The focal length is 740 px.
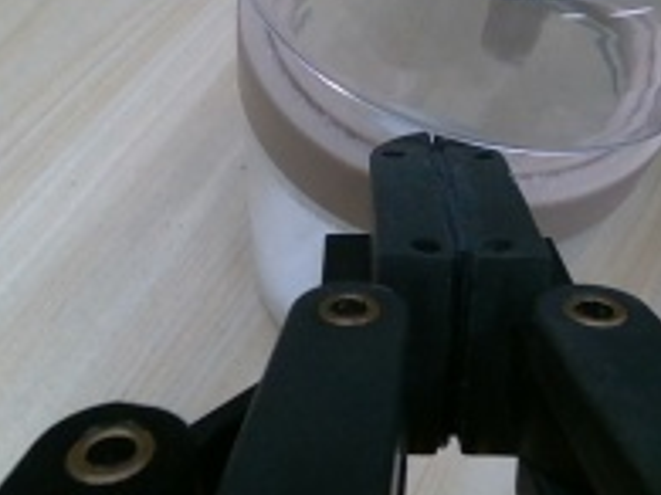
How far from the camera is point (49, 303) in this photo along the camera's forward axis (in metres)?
0.20

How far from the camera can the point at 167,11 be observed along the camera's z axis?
244 millimetres

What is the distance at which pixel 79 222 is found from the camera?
0.678 ft

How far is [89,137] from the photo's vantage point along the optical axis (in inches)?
8.66

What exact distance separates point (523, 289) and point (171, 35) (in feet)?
0.61

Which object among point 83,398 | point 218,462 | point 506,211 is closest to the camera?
point 218,462

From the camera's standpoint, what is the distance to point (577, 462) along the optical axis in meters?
0.07

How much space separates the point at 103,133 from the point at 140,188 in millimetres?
23

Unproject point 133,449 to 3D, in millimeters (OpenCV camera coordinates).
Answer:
(-17, 17, 66)

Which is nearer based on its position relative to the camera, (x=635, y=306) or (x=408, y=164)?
(x=635, y=306)

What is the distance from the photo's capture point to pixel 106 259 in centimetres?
20.2

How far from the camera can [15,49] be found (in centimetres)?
23.3

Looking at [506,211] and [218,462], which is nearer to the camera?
[218,462]

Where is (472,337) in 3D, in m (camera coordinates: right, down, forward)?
(0.017, 0.010, 0.085)

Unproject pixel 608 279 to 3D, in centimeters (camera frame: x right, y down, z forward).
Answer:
(8.0, 0.9, 20.7)

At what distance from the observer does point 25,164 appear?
0.21m

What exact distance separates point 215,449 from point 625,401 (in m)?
0.04

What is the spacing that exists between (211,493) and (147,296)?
136 millimetres

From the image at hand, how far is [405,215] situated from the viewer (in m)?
0.09

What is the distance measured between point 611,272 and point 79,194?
0.15 m

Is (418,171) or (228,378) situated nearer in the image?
(418,171)

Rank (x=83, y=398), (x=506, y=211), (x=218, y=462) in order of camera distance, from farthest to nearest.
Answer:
(x=83, y=398) > (x=506, y=211) > (x=218, y=462)

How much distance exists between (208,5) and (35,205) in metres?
0.09
